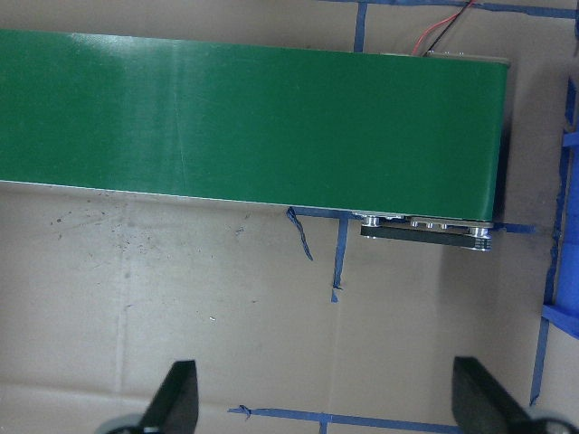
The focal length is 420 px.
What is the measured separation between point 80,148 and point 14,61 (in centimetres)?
10.7

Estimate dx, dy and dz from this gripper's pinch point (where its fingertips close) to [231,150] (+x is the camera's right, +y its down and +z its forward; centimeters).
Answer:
(-7.0, -12.1, 24.4)

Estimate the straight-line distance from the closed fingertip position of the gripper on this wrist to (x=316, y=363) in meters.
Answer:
0.342

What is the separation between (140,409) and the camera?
0.495m

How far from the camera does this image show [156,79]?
0.404 meters

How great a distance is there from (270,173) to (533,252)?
30.5 centimetres

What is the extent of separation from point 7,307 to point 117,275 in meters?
0.140

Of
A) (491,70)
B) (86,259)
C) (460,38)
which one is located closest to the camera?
(491,70)

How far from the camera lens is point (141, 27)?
1.542ft

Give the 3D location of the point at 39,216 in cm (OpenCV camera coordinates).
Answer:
(-29.2, -0.1, 48.7)

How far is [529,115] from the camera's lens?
457 mm

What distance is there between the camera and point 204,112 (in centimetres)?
40.3

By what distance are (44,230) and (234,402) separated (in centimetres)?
29.9

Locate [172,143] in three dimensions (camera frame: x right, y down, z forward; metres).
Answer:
(-0.115, -0.071, 0.406)

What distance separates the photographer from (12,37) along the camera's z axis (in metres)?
0.409

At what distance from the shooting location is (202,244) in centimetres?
48.1

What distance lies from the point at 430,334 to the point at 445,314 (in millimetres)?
28

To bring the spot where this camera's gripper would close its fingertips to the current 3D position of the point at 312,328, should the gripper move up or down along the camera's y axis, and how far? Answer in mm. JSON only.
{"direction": "down", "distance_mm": 70}

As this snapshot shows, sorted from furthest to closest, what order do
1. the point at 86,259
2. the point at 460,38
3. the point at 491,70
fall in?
the point at 86,259
the point at 460,38
the point at 491,70

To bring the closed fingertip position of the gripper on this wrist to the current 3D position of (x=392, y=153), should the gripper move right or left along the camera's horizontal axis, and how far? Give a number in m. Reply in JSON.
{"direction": "right", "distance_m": 0.083}

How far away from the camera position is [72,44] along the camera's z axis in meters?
0.406

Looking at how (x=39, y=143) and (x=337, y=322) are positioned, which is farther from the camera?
(x=337, y=322)

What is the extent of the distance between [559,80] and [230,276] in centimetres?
42.1

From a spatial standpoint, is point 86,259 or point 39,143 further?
point 86,259

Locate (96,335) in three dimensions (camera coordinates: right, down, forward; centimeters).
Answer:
(-22.9, 13.9, 49.3)

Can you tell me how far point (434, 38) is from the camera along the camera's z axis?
457mm

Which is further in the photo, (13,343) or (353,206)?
(13,343)
